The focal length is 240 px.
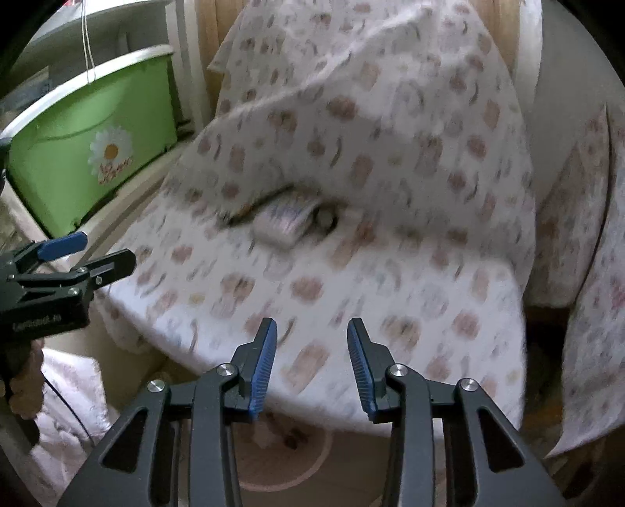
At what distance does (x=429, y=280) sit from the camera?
0.238 m

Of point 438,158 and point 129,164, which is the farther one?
point 129,164

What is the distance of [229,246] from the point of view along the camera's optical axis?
27.8cm

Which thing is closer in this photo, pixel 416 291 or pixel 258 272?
pixel 416 291

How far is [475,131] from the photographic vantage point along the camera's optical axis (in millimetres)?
207

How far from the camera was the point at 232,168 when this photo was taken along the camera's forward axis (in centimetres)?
31.0

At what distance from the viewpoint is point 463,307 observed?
0.701ft

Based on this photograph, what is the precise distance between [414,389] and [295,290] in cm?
18.1

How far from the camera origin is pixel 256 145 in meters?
0.278

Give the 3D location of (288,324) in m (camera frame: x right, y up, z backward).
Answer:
(-0.022, -0.056, -0.212)

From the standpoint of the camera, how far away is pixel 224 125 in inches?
10.59

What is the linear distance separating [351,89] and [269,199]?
0.170 metres

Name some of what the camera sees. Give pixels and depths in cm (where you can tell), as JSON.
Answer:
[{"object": "smooth green plastic tub", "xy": [90, 144]}, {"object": "round pinkish bin", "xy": [281, 460], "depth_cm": 40.2}]

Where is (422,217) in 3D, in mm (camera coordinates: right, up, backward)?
(138, 56, -273)

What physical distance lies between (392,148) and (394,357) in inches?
8.14

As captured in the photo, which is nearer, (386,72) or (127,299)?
(386,72)

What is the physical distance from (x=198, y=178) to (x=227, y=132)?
11.2 centimetres

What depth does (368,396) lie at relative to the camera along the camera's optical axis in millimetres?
67
